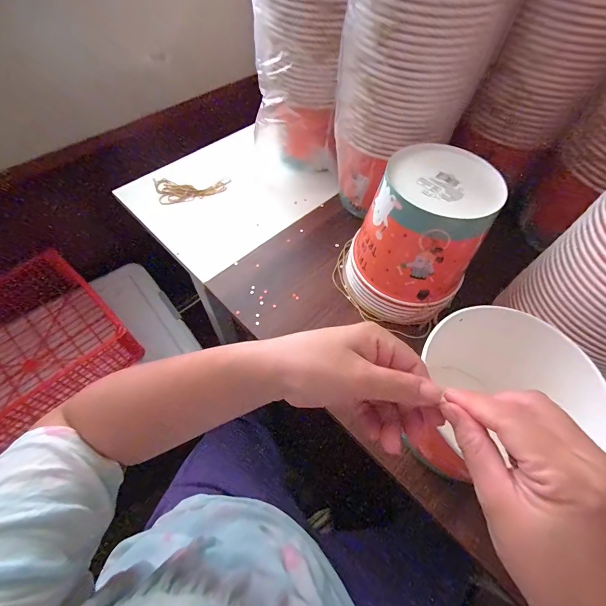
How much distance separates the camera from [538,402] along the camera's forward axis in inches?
7.32

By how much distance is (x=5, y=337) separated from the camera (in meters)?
0.840

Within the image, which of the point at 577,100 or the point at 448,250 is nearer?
the point at 448,250

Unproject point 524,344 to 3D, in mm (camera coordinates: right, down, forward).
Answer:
(215, 41, 307)

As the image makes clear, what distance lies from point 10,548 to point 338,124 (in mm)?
521

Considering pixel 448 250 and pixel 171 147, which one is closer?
pixel 448 250

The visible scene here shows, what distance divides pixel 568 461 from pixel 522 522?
0.039 metres

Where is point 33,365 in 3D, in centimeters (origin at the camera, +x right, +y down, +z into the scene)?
(-70.6, 16.3, 83.1)

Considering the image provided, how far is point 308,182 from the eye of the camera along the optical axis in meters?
0.603

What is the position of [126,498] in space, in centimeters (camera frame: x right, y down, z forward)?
(-30.2, 33.5, 54.2)

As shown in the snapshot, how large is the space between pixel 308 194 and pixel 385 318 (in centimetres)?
29.4

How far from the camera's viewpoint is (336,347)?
0.716 ft

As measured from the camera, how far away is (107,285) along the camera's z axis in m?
1.028

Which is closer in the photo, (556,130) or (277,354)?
(277,354)

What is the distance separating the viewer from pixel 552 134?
42.8cm

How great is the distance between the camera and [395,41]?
33.9cm

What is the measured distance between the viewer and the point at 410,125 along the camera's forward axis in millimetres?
401

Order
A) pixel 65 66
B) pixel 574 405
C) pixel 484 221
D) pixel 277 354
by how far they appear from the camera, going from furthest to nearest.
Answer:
1. pixel 65 66
2. pixel 484 221
3. pixel 574 405
4. pixel 277 354

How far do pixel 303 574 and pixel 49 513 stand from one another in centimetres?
31.3

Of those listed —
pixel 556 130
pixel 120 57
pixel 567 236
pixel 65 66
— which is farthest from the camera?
pixel 120 57

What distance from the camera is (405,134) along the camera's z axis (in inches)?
16.08

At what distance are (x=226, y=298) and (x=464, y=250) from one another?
31.4 centimetres

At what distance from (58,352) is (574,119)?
1.155 meters
